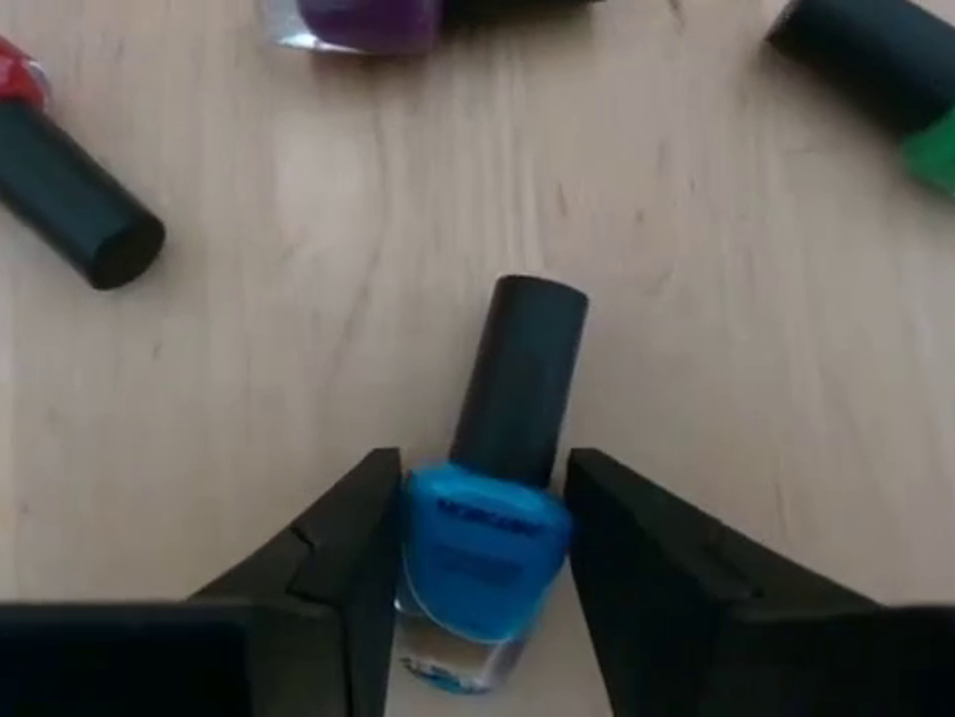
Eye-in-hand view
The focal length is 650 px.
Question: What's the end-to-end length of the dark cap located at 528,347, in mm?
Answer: 28 millimeters

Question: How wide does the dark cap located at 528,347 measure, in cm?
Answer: 1.4 centimeters

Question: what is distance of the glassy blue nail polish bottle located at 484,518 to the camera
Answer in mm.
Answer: 87 millimeters

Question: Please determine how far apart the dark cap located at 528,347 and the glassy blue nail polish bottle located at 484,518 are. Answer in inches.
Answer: 1.0 inches

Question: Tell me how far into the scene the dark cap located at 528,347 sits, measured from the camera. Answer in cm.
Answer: 8.9 centimeters

